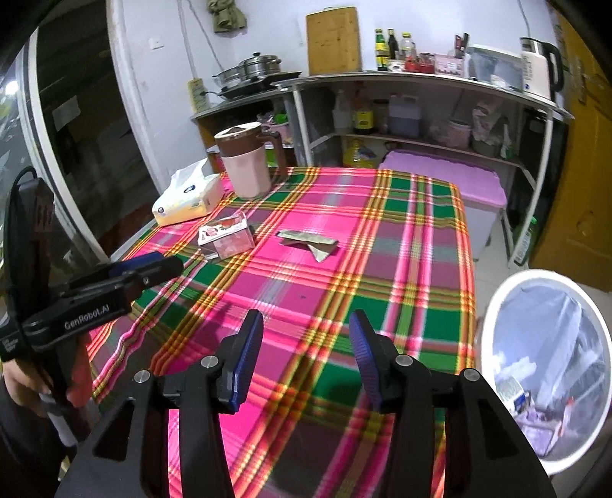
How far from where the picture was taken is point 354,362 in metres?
0.183

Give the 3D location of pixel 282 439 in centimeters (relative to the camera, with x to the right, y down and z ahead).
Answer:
(-1.7, 14.1, 14.1)

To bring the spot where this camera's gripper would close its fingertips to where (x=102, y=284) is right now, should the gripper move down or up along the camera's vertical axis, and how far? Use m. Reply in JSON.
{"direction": "up", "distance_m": 0.019}

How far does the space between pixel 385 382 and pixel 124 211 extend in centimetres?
292.5

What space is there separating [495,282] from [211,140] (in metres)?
1.728

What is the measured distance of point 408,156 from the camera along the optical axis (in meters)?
0.946

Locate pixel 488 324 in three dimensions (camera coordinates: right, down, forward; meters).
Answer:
(0.173, 0.063, 0.164)

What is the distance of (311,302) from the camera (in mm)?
240

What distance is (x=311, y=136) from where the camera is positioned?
3.316ft

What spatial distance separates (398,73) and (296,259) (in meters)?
0.751

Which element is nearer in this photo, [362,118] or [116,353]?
[116,353]

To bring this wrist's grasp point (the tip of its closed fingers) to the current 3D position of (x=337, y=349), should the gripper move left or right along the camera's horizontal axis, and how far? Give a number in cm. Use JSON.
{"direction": "right", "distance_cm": 2.8}

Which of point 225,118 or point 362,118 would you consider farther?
point 225,118

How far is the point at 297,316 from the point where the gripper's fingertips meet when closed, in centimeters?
10.3

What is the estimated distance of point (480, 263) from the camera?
2.700 feet

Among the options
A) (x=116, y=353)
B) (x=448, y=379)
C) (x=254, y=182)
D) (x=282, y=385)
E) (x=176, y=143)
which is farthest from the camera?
(x=176, y=143)

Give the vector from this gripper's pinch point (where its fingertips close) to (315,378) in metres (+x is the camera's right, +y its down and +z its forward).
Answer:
(0.008, 0.064, 0.049)

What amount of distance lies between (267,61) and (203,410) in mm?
1359

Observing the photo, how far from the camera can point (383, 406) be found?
0.064 meters

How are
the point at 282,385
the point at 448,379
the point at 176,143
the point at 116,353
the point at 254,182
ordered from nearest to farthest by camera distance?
the point at 448,379 < the point at 282,385 < the point at 116,353 < the point at 254,182 < the point at 176,143

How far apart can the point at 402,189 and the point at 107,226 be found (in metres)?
2.831

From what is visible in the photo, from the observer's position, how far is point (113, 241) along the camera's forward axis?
1671 millimetres

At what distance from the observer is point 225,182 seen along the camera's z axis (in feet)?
1.753

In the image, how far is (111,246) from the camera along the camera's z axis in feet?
5.318

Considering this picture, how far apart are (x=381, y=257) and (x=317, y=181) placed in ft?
0.796

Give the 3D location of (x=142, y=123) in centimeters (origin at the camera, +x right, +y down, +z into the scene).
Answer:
(-91.1, -75.0, 92.6)

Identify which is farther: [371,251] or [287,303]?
[371,251]
